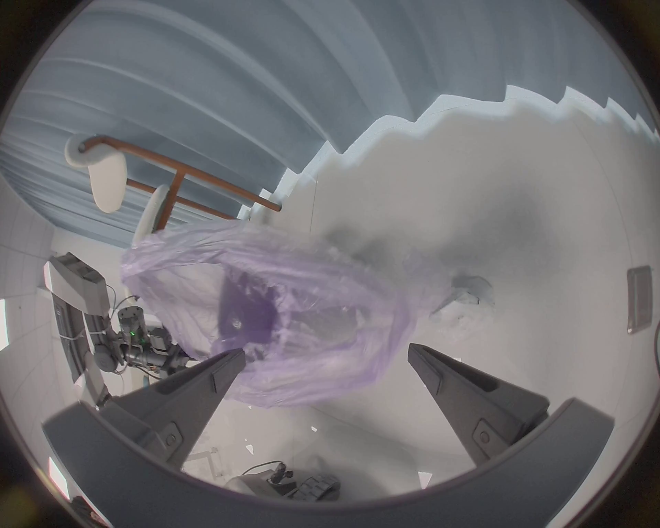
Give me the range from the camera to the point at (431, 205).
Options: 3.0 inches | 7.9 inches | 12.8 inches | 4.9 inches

12.8 inches

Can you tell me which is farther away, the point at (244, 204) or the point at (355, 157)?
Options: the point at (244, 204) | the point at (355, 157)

the point at (244, 204)

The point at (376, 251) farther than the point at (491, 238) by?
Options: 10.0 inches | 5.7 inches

5.7 inches

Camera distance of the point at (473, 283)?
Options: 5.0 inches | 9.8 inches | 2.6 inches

9.8 inches

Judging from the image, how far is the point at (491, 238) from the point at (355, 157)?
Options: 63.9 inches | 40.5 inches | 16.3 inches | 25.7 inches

16.3 inches

